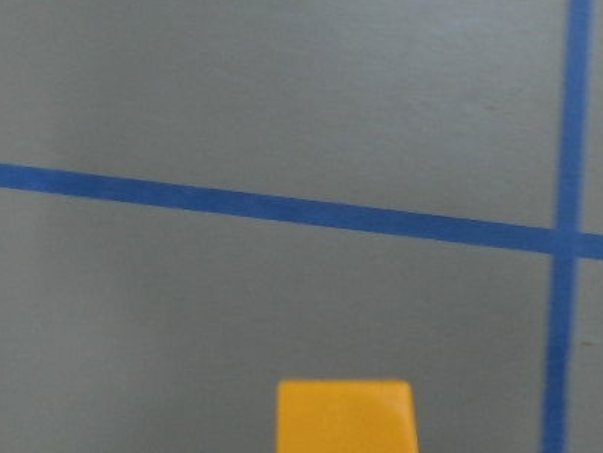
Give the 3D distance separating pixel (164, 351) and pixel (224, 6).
About 14.8 centimetres.
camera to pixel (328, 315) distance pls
27.6 centimetres from the camera.
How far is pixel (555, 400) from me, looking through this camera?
27.1 centimetres from the camera.
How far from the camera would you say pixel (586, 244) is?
Estimated at 28.0 centimetres.
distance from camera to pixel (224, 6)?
It's about 29.4 centimetres away.
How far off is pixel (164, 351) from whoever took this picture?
It's roughly 27.5 centimetres from the lens.
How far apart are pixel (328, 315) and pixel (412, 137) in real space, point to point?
Approximately 8.2 centimetres.
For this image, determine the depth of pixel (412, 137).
I'd say 28.6 centimetres.
